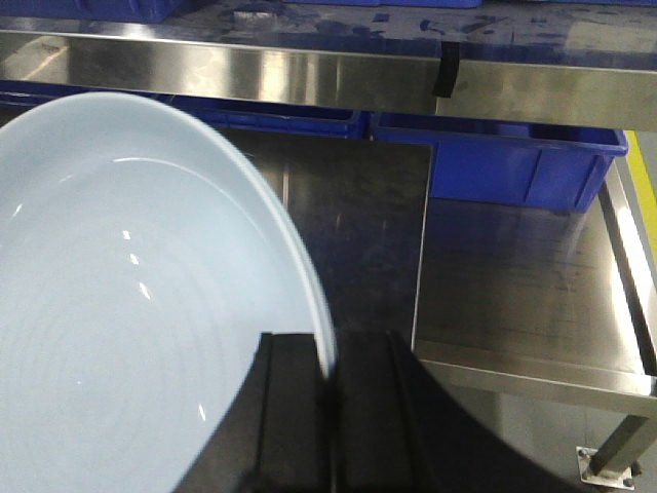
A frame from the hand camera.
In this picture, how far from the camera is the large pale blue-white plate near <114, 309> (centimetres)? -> 16.7 cm.
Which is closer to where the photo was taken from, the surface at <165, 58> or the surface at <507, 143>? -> The surface at <165, 58>.
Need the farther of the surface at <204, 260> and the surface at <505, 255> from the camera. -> The surface at <505, 255>.
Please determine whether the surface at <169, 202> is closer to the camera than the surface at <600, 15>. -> Yes.
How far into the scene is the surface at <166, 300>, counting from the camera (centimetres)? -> 16.3 cm.
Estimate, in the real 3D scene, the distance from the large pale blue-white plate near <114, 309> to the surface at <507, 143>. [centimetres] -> 94.0 cm.
